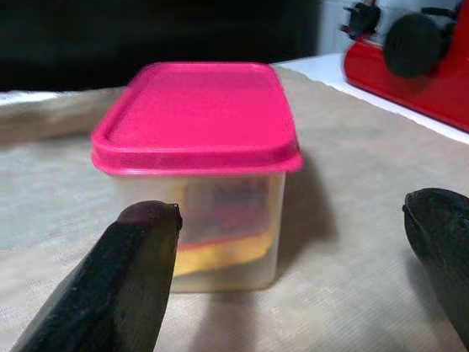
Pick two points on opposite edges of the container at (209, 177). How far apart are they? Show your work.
Physical size: about 5.7 cm
Opposite edges: (111, 177), (285, 177)
Size in the image = 285 - 111 = 174 px
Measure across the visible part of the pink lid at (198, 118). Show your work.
Physical size: about 7.0 cm
Opposite edges: (103, 118), (292, 118)
Size in the image = 292 - 103 = 189 px
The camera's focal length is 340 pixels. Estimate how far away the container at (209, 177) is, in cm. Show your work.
Distance = focal length * physical size / size in the image = 340 * 5.7 / 174 = 11.1 cm
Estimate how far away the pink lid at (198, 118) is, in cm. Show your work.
Distance = focal length * physical size / size in the image = 340 * 7.0 / 189 = 12.6 cm
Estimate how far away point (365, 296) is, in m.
0.127
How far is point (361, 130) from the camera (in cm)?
25.9
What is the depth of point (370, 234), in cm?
15.7
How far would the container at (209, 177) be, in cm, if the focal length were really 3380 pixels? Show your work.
Distance = focal length * physical size / size in the image = 3380 * 5.7 / 174 = 110.7 cm
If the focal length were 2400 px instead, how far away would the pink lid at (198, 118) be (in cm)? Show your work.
Distance = focal length * physical size / size in the image = 2400 * 7.0 / 189 = 88.9 cm
